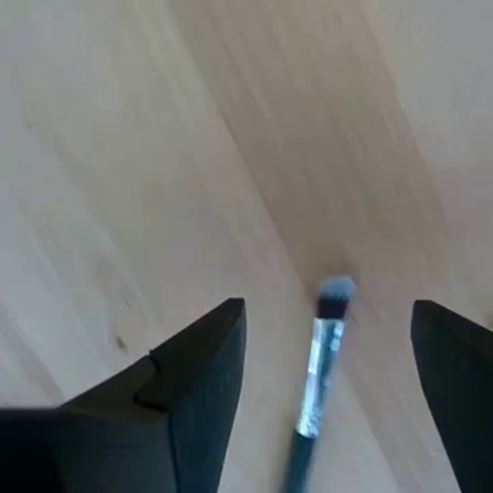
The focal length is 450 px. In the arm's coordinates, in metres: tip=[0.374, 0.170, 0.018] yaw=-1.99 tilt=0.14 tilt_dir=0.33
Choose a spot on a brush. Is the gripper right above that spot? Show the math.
Brush: pixel (338, 286)
Where the gripper would land: (335, 279)
Gap right in the image ≈ 0.001 m
Gap up in the image ≈ -0.002 m
Image right, in the arm's axes = (cos(yaw), sin(yaw)) = (cos(-1.99), sin(-1.99)) = (-0.407, -0.913)
Image up, in the arm's axes = (-sin(yaw), cos(yaw)) = (0.913, -0.407)
Move = gap right * image right + gap up * image up = 0.001 * (-0.407, -0.913) + (-0.002) * (0.913, -0.407) = (-0.002, 0.000) m
New position = tip + move = (0.374, 0.170) + (-0.002, 0.000) = (0.372, 0.170) m
Length of the move = sqrt((-0.002)^2 + 0.000^2) = 0.002 m
Lined up (within 0.02 m)? 0.002 < 0.02, so yes
